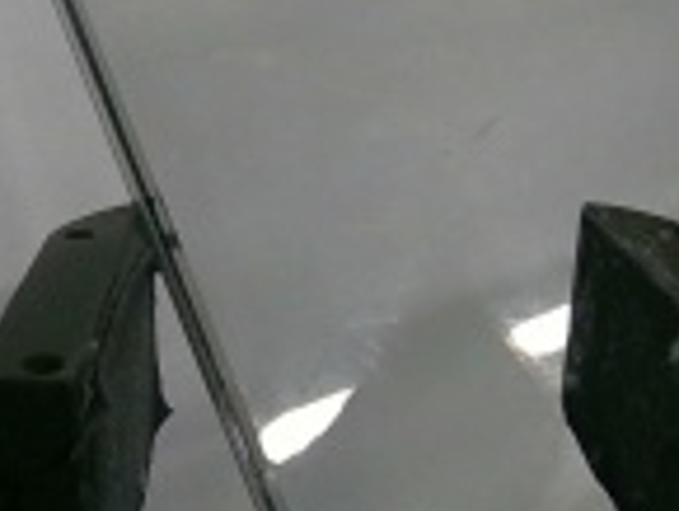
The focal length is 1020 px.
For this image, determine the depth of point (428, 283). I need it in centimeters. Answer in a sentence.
In camera coordinates, point (428, 283) has a depth of 15 centimeters.

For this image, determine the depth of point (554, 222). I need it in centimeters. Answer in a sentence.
In camera coordinates, point (554, 222) has a depth of 16 centimeters.

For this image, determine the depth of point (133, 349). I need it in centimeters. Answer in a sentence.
In camera coordinates, point (133, 349) has a depth of 9 centimeters.

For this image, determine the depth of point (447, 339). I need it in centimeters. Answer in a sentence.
In camera coordinates, point (447, 339) has a depth of 15 centimeters.

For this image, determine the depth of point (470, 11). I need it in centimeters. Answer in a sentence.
In camera coordinates, point (470, 11) has a depth of 15 centimeters.

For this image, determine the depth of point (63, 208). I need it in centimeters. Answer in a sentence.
In camera coordinates, point (63, 208) has a depth of 12 centimeters.

